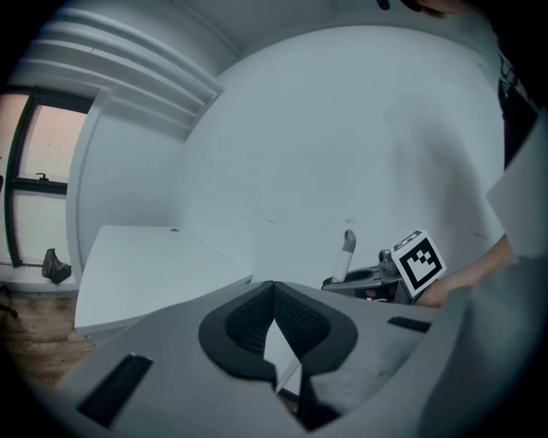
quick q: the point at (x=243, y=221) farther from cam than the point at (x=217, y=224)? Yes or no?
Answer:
no
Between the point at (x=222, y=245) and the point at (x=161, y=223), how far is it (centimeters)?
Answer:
106
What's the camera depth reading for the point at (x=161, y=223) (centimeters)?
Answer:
114
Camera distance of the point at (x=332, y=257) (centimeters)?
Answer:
39
